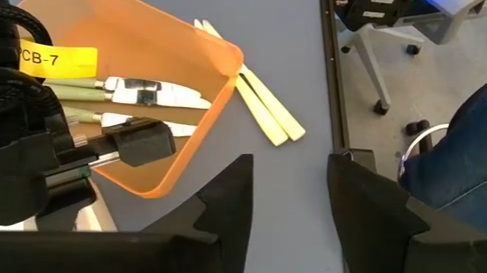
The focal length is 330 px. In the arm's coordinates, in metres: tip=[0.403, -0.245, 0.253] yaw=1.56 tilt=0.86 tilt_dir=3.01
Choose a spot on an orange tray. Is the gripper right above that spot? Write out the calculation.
Orange tray: at (187, 37)
Going straight down, the gripper lands at: (236, 248)
Gap right in the picture ~ -0.069 m
Gap up in the picture ~ 0.224 m
Picture right, in the arm's axes = (cos(yaw), sin(yaw)) = (cos(1.56), sin(1.56)) = (0.011, 1.000)
Picture up, in the arm's axes = (-sin(yaw), cos(yaw)) = (-1.000, 0.011)
Move = gap right * picture right + gap up * picture up = -0.069 * (0.011, 1.000) + 0.224 * (-1.000, 0.011) = (-0.225, -0.067) m
Target = tip + move = (0.403, -0.245) + (-0.225, -0.067) = (0.178, -0.312) m
Distance to move = sqrt((-0.225)**2 + (-0.067)**2) = 0.235 m
Lined up (within 0.02 m)? 0.235 >= 0.02, so no
